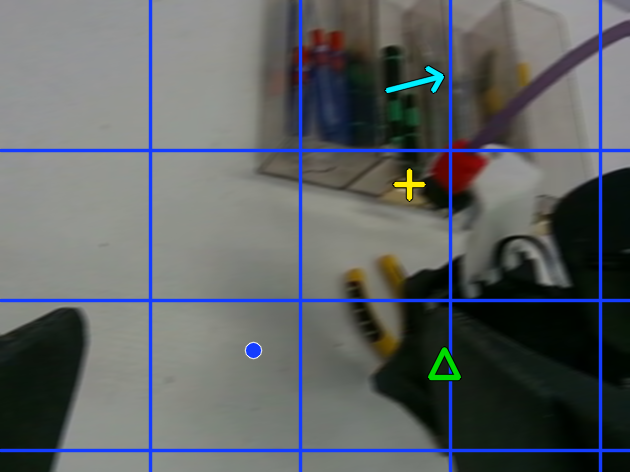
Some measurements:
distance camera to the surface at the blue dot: 40.6 centimetres
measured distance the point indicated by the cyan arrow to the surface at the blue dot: 32.3 centimetres
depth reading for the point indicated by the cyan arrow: 55.6 centimetres
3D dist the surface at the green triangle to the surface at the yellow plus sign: 33.9 centimetres
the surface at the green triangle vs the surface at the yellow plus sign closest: the surface at the green triangle
